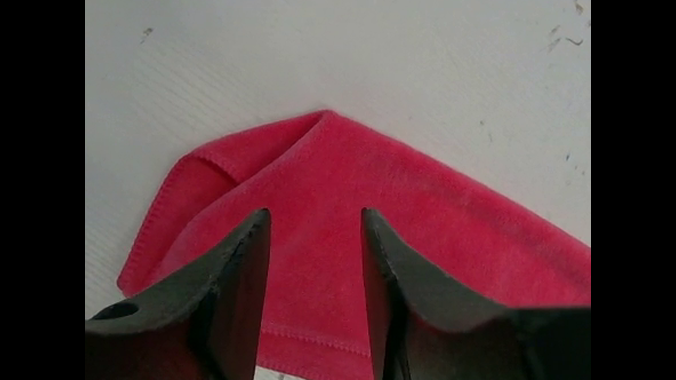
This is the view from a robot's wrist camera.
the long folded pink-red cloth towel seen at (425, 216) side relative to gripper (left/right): Right.
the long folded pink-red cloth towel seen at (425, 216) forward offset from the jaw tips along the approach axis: 73 millimetres.
